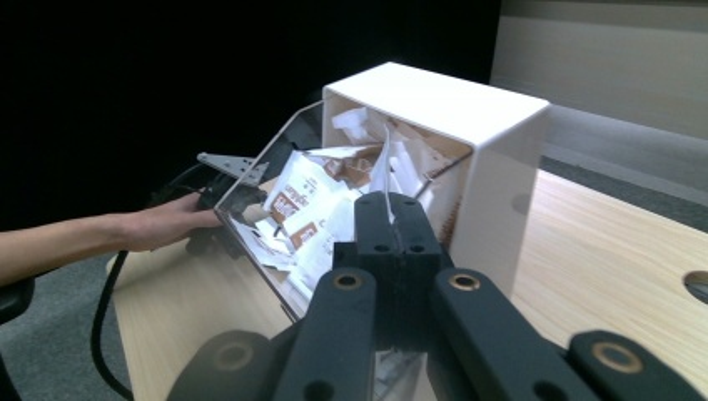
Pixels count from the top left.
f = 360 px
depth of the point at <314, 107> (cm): 27.0
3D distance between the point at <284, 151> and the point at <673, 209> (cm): 178.8
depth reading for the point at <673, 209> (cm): 144.8
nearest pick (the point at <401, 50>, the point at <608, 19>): point at <401, 50>
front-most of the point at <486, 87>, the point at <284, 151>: point at <486, 87>
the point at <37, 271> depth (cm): 41.6
